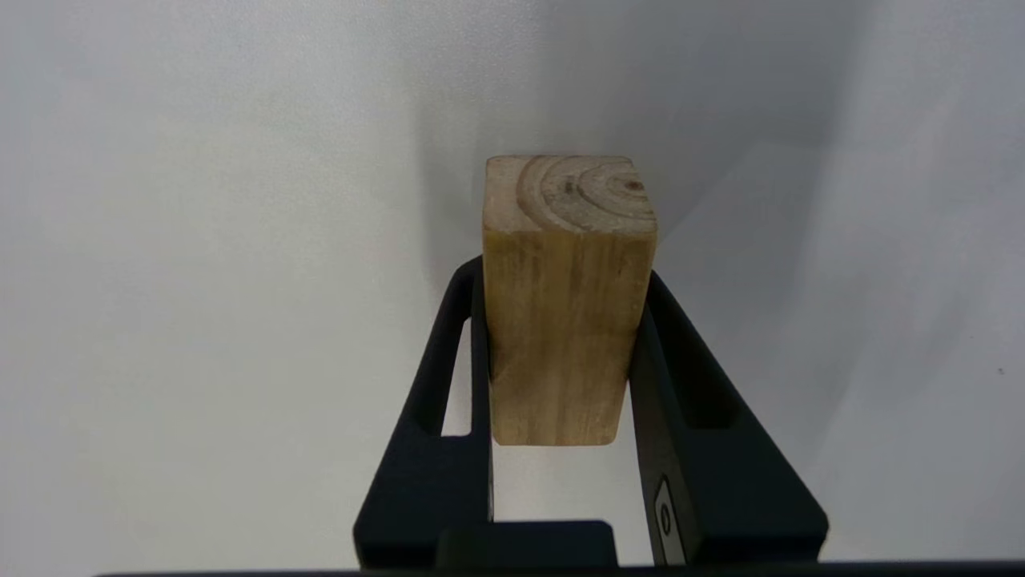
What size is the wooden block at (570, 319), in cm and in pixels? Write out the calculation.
Actual span ≈ 6.4 cm
Edges: (570, 156), (570, 445)
Apparent span = 445 − 156 = 289 px
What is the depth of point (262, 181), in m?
0.125
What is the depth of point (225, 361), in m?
0.158
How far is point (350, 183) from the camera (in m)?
0.123
